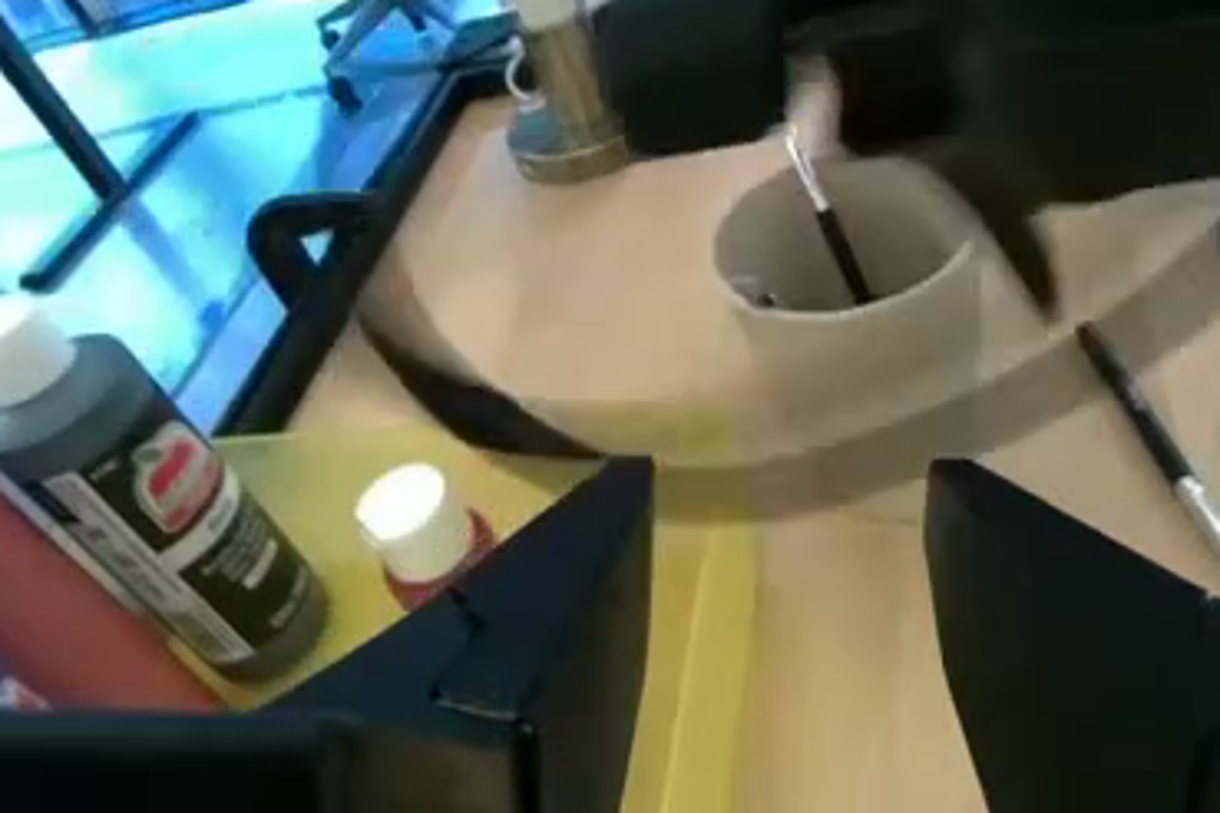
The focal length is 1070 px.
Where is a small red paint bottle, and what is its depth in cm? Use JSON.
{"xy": [431, 537], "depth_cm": 29.7}
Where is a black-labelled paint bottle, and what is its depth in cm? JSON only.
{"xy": [87, 437], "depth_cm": 31.4}
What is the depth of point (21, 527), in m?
0.31
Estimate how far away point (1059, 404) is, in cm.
38.6
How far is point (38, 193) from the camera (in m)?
3.03
